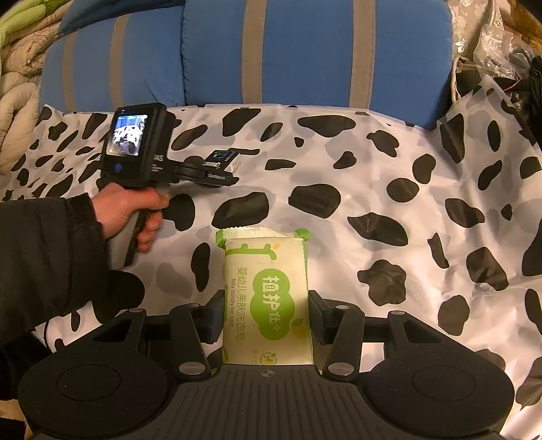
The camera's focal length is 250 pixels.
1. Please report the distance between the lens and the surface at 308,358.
Approx. 11.8 cm
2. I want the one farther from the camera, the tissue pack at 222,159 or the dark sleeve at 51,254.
The tissue pack
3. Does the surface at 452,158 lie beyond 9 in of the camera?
Yep
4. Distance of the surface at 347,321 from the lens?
Approx. 8.4 cm
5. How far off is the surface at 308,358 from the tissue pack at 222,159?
Approx. 34.9 cm
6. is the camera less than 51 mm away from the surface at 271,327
Nope
